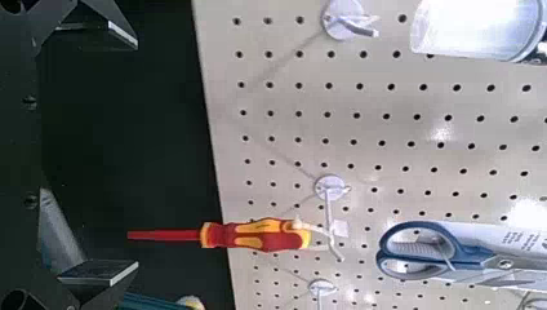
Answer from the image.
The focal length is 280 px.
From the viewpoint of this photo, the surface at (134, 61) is 30 cm away.
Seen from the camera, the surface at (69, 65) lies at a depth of 31 cm.
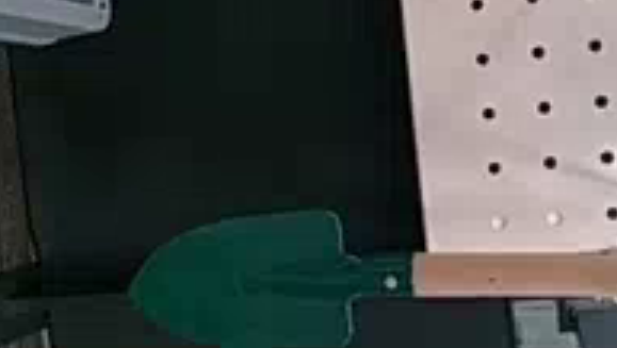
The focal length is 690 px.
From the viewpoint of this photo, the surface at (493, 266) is 27 cm away.
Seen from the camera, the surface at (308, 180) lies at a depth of 41 cm.
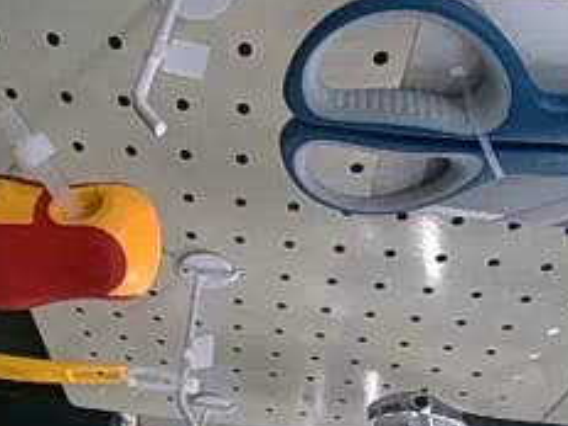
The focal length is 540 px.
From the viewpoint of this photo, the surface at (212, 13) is 22 cm away.
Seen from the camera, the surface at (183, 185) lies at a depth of 29 cm.
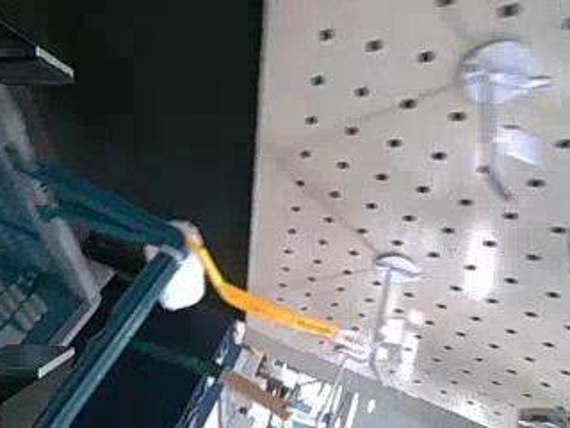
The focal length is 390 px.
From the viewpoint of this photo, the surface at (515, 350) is 35 cm away.
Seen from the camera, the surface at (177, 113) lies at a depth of 33 cm.
